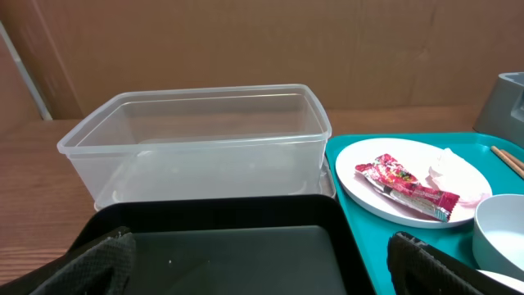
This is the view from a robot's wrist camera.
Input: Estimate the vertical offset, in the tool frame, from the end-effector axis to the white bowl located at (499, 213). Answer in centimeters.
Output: 11 down
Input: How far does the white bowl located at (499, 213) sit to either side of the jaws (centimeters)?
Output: 25 to the right
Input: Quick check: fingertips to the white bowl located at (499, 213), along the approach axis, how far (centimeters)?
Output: 15
